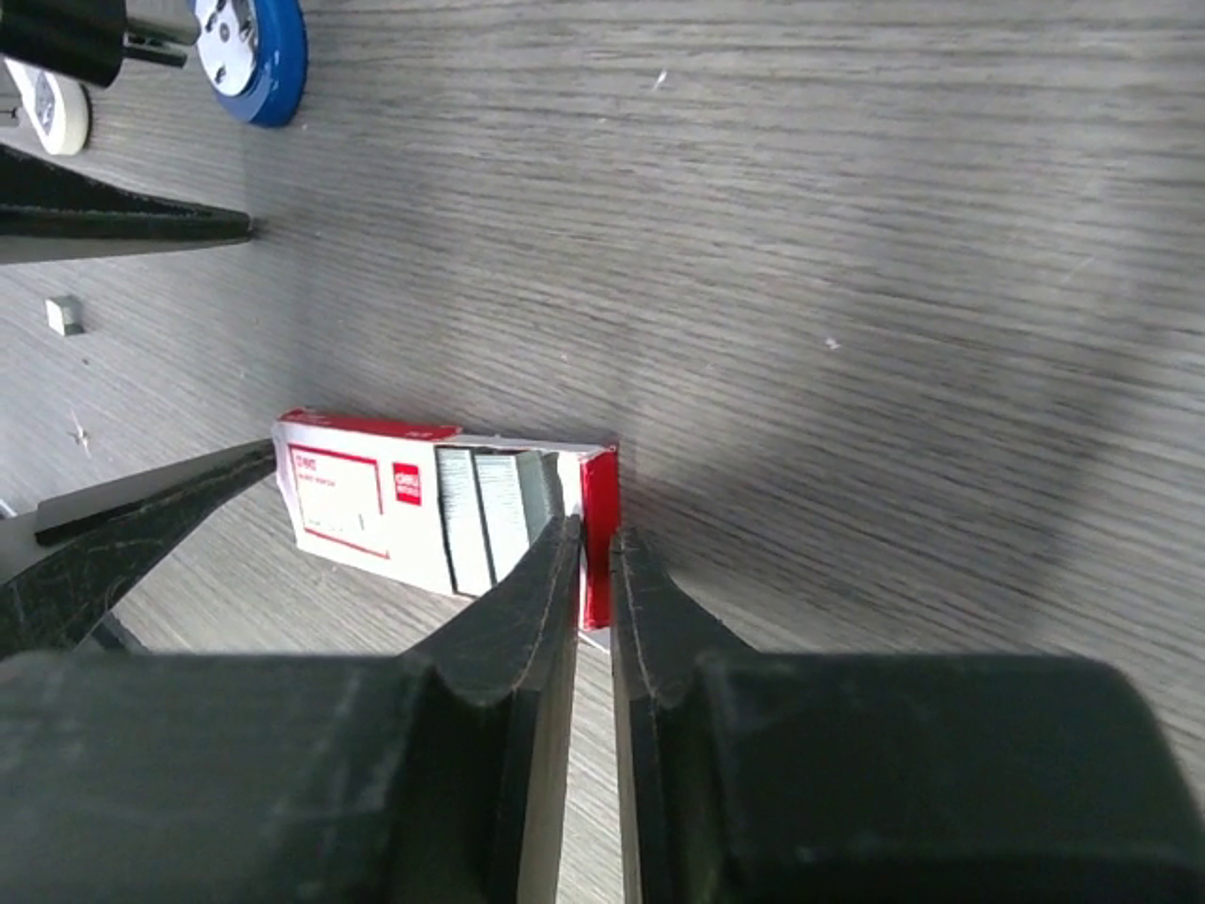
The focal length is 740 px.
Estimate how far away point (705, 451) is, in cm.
13.6
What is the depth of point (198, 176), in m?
0.222
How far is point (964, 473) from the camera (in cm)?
10.9
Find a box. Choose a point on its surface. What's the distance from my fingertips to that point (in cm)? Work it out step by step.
Where the fingertips would meet: at (591, 540), depth ≈ 14.9 cm
Box: at (437, 509), depth ≈ 16.8 cm
Forward = object depth - fingertip depth = 16.8 - 14.9 = 1.9 cm
Right of the fingertips ≈ -3.5 cm
Down from the fingertips ≈ -0.5 cm
Distance = √(forward² + right² + down²) = √(1.9² + (-3.5)² + (-0.5)²) = 4.0 cm
